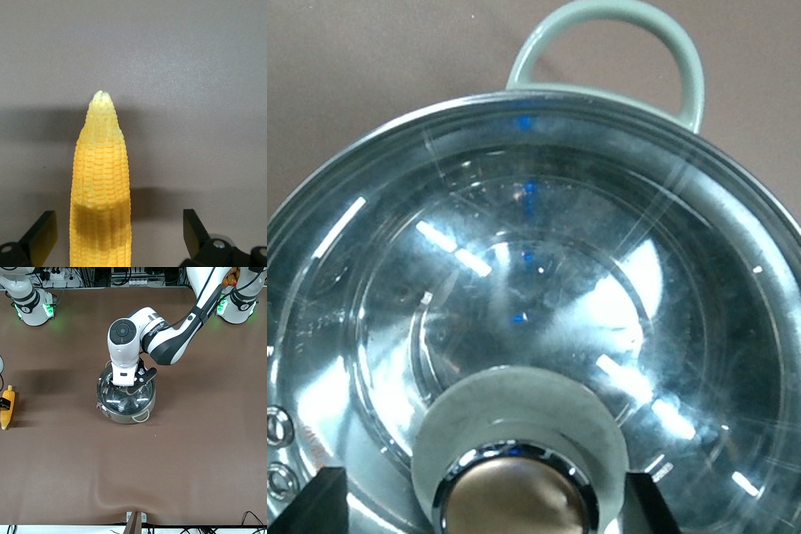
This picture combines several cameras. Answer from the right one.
TCP lateral offset to the copper-coloured knob seen at x=517, y=512 - 1.0cm right
